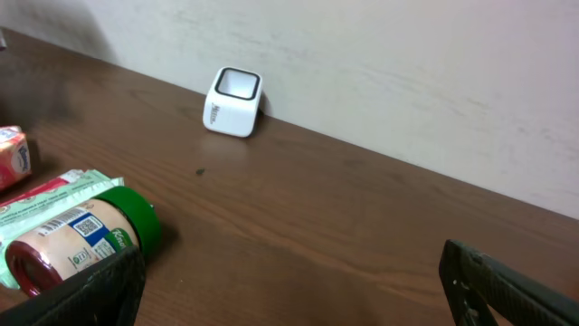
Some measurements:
farther target (pixel column 185, row 254, pixel column 258, row 126) = pixel column 258, row 126
pixel column 256, row 311 camera distance (inches) = 10
farther from camera (pixel column 412, row 297 vs pixel column 394, row 29) = pixel column 394, row 29
extra depth of pixel column 420, row 71 over pixel column 146, row 257 (inches) = 10
pixel column 185, row 254 ↔ pixel column 394, row 29 distance (inches) = 19
pixel column 146, row 257 / pixel column 420, row 71 distance (inches) = 20
